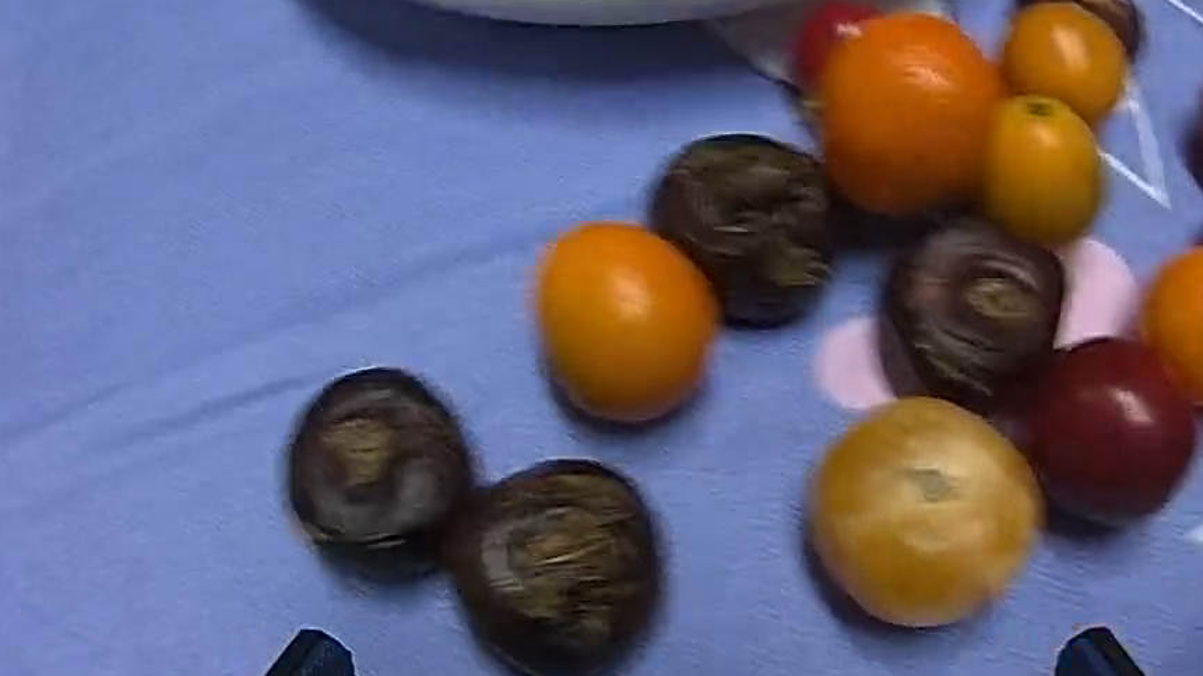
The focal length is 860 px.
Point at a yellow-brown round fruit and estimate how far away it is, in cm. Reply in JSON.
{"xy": [927, 507], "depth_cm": 14.4}
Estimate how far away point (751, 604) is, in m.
0.17
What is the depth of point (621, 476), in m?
0.16
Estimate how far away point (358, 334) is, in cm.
18.8
